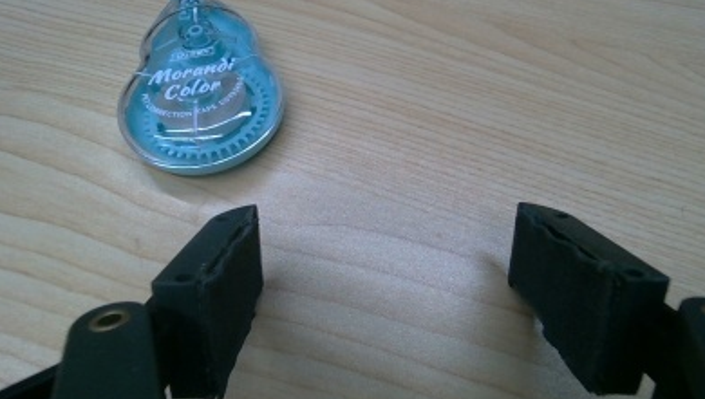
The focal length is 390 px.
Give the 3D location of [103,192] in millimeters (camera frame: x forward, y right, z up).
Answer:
(121, -78, 2)

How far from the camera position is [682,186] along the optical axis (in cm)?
12.3

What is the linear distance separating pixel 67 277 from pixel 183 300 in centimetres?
7.2

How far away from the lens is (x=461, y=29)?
0.529 ft

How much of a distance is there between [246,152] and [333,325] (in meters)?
0.058

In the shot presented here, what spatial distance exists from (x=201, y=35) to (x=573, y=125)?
132 millimetres

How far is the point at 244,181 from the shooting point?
123 millimetres

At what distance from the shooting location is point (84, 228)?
115mm

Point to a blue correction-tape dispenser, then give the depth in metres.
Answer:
(203, 98), 0.118 metres

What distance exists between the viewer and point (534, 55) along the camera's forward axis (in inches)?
6.05

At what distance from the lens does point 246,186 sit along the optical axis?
122 mm

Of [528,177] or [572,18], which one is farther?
[572,18]

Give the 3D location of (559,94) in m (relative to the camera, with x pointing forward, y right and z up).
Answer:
(0.143, 0.075, 0.038)

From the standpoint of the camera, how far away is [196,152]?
0.116 metres

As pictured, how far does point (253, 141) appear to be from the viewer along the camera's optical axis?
0.121 metres

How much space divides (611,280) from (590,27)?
14.2 centimetres

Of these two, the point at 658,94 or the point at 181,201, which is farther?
the point at 658,94

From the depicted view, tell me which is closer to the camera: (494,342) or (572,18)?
(494,342)
